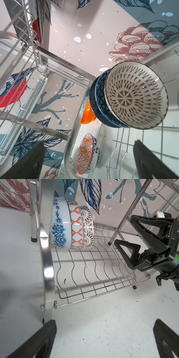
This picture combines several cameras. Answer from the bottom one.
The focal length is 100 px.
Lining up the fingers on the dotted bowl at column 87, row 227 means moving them 3.7 cm to the left and 5.6 cm up.
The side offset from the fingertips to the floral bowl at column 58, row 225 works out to 9.4 cm to the left.
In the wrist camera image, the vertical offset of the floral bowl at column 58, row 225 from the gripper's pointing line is 6.4 cm up.
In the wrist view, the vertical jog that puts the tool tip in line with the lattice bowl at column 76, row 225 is 6.2 cm up.
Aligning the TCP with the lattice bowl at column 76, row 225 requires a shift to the left.
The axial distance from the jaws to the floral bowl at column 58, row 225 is 16.5 cm.
